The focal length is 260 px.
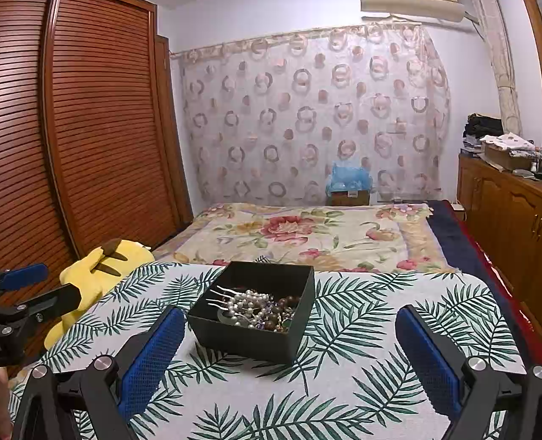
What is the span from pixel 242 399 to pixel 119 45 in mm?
1456

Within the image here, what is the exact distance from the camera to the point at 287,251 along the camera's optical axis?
1083 mm

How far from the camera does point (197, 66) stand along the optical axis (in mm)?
2042

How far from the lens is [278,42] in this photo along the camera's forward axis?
5.986 ft

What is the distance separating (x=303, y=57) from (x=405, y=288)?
207.4cm

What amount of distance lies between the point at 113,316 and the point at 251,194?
2.035 m

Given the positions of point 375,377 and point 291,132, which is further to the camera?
point 291,132

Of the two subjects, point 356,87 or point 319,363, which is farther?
point 356,87

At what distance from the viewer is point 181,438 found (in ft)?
0.587

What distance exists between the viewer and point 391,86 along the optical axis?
173.1cm

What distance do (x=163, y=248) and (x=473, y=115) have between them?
7.655ft

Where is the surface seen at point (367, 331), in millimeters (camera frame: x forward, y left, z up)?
(286, -118, -138)

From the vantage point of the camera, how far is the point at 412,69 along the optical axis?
1611 mm

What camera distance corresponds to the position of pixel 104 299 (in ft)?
1.400

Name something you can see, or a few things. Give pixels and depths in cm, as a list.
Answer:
- palm-leaf cloth (334, 394): 21.5 cm
- black open box (249, 342): 26.2 cm
- floral blanket (303, 238): 119.3 cm
- yellow plush toy (98, 276): 65.4 cm

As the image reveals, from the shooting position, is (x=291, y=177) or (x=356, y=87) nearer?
(x=356, y=87)

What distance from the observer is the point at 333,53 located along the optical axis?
69.39 inches

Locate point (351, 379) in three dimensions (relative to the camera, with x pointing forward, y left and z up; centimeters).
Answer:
(22.8, -8.2, -16.7)
